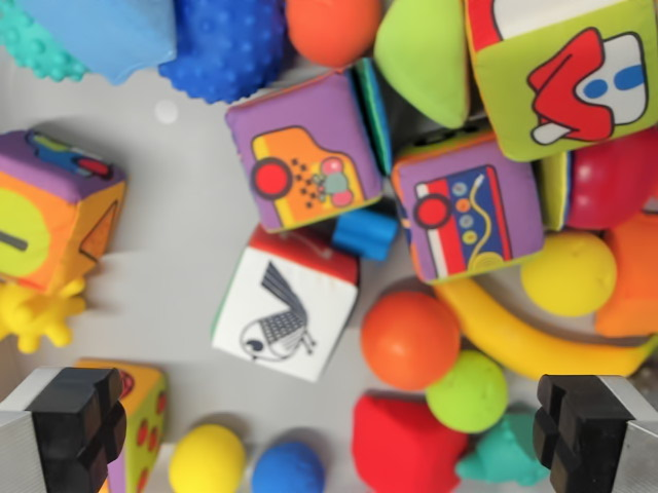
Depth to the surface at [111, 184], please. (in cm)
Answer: Roughly 36.4 centimetres from the viewpoint.
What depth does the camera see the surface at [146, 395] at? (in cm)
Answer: The camera is 40.3 centimetres from the surface at [146, 395].
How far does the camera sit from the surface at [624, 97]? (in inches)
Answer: It's 9.8 inches away.
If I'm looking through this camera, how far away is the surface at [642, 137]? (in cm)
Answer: Depth: 31.1 centimetres.
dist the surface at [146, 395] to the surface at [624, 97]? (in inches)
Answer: They're about 14.6 inches apart.
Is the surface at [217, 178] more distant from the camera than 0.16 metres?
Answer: Yep.
